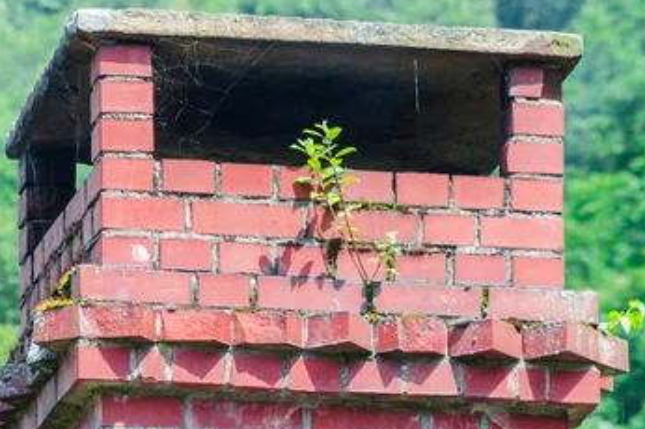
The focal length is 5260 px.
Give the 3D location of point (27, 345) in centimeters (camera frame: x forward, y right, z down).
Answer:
(1140, -64, 28)

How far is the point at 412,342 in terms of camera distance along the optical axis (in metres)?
10.4

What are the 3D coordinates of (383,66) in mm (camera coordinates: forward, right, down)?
(11240, 130, -317)

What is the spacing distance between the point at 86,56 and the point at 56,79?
58cm

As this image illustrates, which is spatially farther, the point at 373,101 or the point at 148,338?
the point at 373,101

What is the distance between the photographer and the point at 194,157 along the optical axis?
12960 mm

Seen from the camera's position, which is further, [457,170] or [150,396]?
[457,170]

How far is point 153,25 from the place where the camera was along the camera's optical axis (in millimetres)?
10652

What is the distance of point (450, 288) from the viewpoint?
35.0ft

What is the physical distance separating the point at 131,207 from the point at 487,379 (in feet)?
2.60

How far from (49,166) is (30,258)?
0.47m

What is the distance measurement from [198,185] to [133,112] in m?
0.20

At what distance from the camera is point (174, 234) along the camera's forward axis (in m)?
10.5

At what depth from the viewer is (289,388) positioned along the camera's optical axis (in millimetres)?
10309

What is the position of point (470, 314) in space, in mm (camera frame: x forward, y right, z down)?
(10636, 300, 202)

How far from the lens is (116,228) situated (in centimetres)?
1051

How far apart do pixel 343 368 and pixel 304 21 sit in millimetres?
817

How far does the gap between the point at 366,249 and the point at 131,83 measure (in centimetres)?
59

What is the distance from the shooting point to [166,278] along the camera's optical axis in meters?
10.4

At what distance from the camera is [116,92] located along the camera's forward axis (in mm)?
10685
